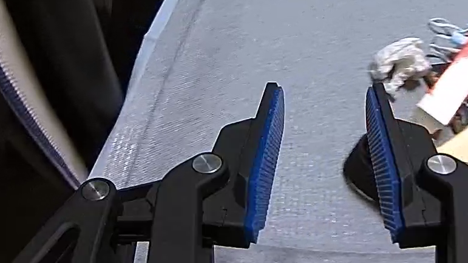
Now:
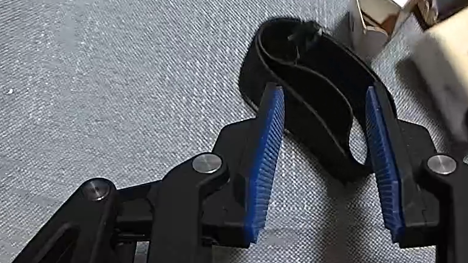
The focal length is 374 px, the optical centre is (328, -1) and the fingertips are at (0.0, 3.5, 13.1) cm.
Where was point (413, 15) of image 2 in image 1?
[450, 129]
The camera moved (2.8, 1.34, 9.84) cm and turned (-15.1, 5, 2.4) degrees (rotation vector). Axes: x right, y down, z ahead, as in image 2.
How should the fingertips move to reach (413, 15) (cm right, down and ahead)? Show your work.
In image 1: (450, 129)
Lens distortion: too large to triangulate
Depth: about 18.9 cm
Right of the camera = (x - centre x) * depth / focal length = (413 - 328) * 18.9 / 374 = 4.3 cm
Down from the camera = (y - centre y) * depth / focal length = (15 - (-1)) * 18.9 / 374 = 0.8 cm
From the fingertips = (right, down, depth) - fingertips = (4.3, 0.8, 18.9) - (0.0, 3.5, 13.1) = (4.3, -2.7, 5.8) cm
Is that point where the fingertips would close? no
